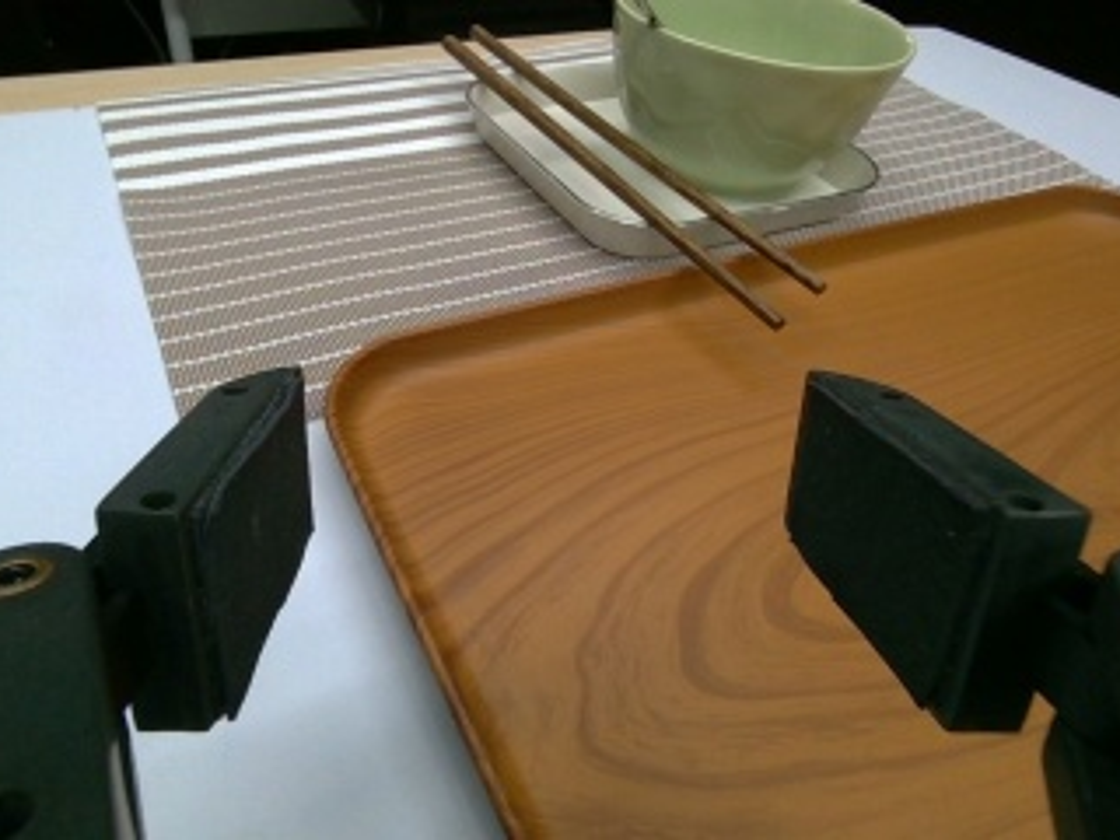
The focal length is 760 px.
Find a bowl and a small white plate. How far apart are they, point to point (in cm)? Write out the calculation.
Bowl: pixel (754, 78), depth: about 27.3 cm
Small white plate: pixel (824, 197), depth: about 30.4 cm
Gap across the image: about 5.1 cm
Depth gap = 30.4 - 27.3 = 3.1 cm
Total distance = sqrt(gap across the image^2 + depth gap^2) = sqrt(5.1^2 + 3.1^2) = 6.0 cm
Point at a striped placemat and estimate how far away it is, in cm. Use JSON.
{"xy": [337, 225], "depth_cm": 28.8}
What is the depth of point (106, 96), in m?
0.346
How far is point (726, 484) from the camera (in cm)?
20.3
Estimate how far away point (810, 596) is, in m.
0.180
